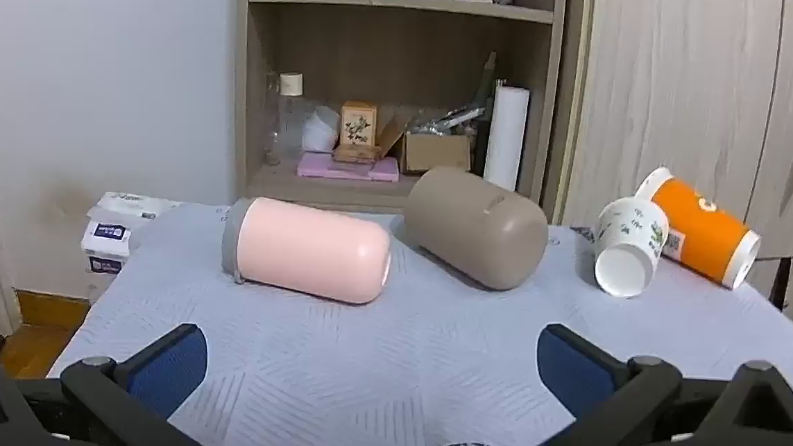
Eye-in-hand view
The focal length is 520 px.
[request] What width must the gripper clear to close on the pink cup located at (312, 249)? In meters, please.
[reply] 0.060m
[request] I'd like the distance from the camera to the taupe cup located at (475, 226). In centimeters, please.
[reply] 37.9cm
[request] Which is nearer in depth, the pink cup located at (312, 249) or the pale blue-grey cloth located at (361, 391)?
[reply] the pale blue-grey cloth
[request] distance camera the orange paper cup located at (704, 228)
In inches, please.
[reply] 16.5in
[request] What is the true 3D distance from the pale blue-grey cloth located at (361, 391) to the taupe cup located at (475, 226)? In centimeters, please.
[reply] 15.9cm
